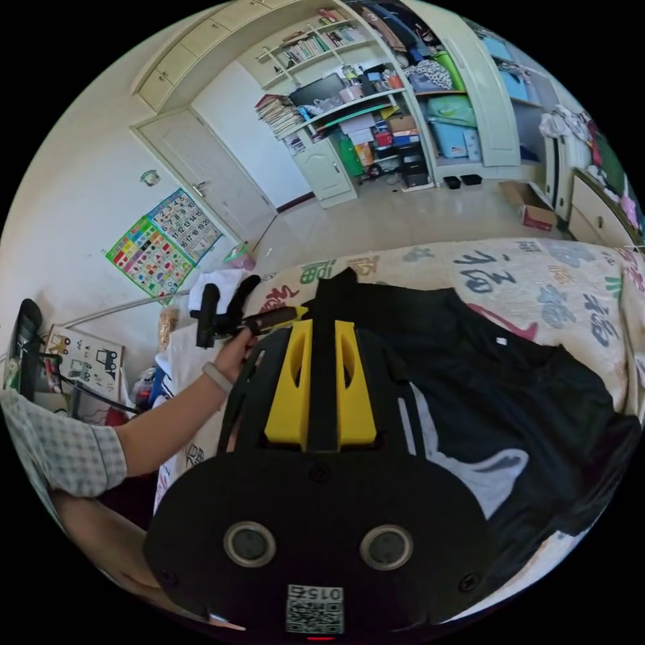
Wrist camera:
Prompt: From the camera's point of view, is the surface at x=306, y=161 or the surface at x=261, y=255 farther away?
Response: The surface at x=261, y=255

Prompt: how far away is the surface at x=175, y=199 from the camera in this shot
[m]
Response: Approx. 1.22 meters

Prompt: The surface at x=298, y=230 — depth? [m]
Response: Approx. 1.77 meters

Prompt: Please compute the straight-line distance between the surface at x=463, y=318 and the surface at x=175, y=199. [m]
Response: Approx. 2.25 meters

Prompt: How far away does the surface at x=170, y=275 sit from the point where this was shot? [m]
Response: Approx. 1.30 meters

Prompt: From this vantage point, how far off is the surface at x=244, y=280? [m]
Response: Approx. 0.53 meters

